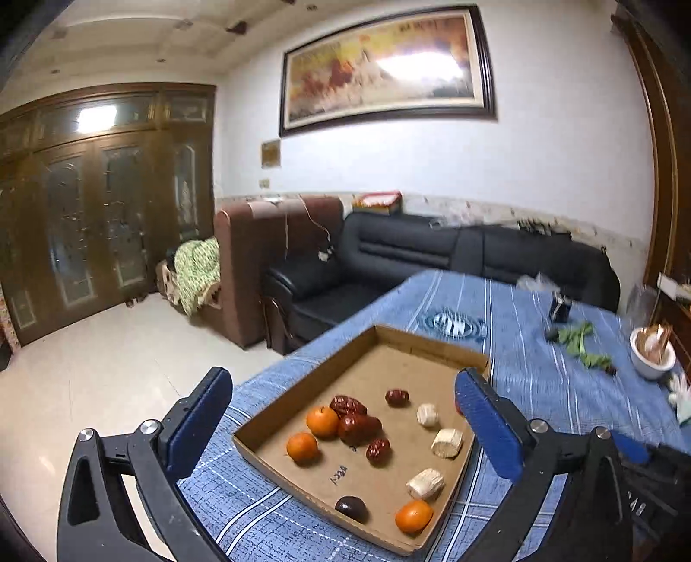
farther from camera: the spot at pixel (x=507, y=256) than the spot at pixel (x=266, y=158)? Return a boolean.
False
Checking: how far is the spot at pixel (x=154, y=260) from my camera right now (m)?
2.64
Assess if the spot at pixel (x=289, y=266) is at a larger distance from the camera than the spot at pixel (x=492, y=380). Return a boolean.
True
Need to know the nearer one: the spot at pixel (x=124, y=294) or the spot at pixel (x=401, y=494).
spot at pixel (x=401, y=494)
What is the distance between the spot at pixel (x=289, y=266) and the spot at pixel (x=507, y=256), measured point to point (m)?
1.26
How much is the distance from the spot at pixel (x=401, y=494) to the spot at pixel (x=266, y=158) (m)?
2.86
